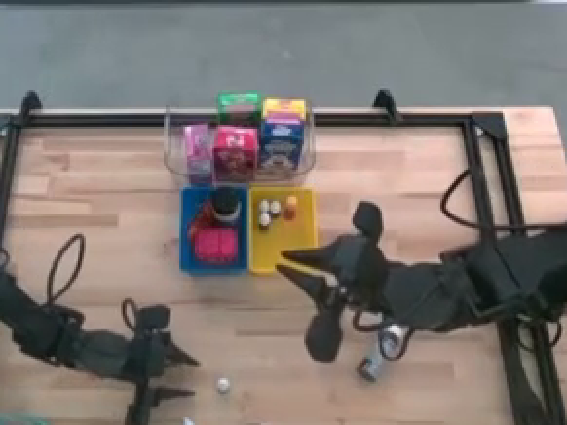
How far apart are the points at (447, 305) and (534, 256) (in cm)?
13.5
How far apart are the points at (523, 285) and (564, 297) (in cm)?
30.6
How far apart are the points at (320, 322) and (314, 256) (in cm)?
9.2
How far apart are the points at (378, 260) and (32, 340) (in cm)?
48.1
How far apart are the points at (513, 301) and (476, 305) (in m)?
0.043
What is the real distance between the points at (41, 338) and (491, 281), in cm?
57.9
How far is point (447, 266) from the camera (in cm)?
64.0
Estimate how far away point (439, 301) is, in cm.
58.2
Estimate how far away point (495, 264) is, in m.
0.641
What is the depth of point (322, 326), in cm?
66.7
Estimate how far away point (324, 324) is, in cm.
66.7
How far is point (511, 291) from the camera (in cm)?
62.8
